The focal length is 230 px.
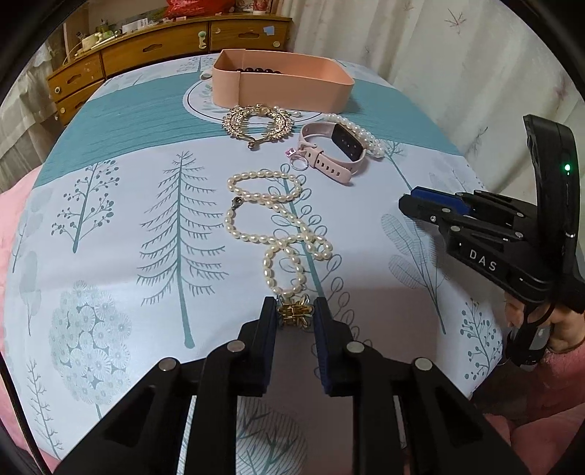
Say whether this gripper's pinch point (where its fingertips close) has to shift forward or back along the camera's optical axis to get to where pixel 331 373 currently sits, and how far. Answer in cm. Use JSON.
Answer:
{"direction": "back", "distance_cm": 6.2}

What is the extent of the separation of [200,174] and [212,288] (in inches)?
3.78

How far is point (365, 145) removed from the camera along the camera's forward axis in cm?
18.4

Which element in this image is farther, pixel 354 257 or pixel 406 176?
pixel 406 176

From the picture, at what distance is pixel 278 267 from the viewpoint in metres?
0.141

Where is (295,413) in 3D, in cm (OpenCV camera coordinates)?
(0.3, 9.4, 10.2)

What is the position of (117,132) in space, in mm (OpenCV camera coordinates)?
(-206, -137, 181)

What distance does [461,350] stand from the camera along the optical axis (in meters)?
0.132

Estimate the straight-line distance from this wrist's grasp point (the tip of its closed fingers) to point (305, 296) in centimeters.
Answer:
1.1

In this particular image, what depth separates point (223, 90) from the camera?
0.198 meters

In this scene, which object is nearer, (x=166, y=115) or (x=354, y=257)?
(x=354, y=257)

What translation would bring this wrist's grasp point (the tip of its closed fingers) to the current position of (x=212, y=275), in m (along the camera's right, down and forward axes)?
(-0.048, -0.018, 0.000)

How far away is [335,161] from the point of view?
17.2cm

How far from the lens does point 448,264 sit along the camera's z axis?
0.168 metres

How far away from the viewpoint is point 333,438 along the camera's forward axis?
0.317 feet

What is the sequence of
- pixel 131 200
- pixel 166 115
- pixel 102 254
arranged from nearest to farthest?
pixel 102 254 → pixel 131 200 → pixel 166 115

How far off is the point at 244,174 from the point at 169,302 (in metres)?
0.110

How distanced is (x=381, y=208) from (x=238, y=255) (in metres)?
0.125

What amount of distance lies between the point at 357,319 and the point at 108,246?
18.3cm

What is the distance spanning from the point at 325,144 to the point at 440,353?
0.216 meters

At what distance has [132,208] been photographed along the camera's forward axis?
14.2 centimetres

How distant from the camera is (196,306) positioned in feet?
0.398

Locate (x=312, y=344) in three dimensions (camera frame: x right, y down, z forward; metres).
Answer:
(0.013, 0.057, 0.123)

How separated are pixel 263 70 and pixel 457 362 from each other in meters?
0.434

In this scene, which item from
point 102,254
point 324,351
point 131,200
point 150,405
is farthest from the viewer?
point 131,200

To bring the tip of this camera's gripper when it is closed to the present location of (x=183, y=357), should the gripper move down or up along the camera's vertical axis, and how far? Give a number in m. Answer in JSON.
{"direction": "down", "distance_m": 0.028}

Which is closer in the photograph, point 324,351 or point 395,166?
point 324,351
